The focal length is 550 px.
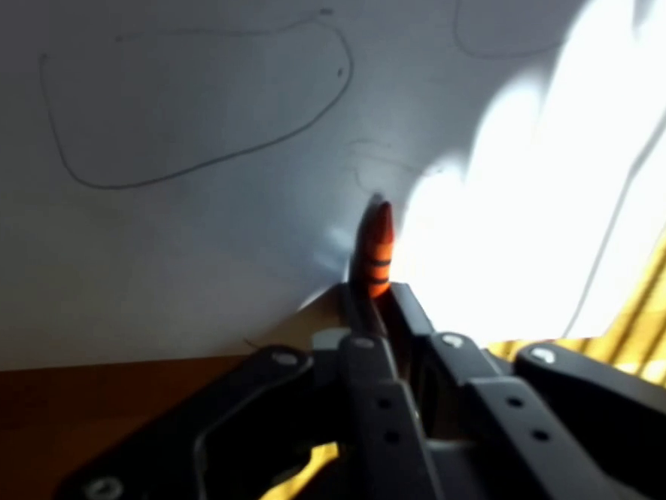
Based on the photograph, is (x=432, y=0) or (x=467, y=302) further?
(x=467, y=302)

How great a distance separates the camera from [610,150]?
0.526 feet

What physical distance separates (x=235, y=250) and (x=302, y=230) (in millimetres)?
20

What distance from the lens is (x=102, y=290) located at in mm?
151

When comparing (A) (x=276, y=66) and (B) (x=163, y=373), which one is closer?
(A) (x=276, y=66)

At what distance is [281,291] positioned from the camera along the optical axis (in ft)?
0.54

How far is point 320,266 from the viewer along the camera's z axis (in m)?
0.16

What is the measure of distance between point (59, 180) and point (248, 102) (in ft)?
0.16

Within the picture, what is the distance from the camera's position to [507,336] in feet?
0.65

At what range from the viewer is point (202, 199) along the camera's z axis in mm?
141

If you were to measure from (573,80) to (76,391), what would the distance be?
17.0 cm

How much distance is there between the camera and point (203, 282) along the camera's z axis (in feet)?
0.52

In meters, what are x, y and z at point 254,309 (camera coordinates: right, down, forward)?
(-0.024, 0.018, 0.167)

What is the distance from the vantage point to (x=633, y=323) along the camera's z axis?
0.689 ft

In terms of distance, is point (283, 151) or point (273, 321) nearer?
point (283, 151)

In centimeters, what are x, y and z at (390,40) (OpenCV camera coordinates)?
(1.3, -4.8, 12.7)

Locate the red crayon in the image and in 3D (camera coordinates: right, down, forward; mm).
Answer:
(380, 251), at (13, 1, 158)

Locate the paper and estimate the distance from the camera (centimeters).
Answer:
(172, 262), 15.0 centimeters

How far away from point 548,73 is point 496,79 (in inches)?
0.53
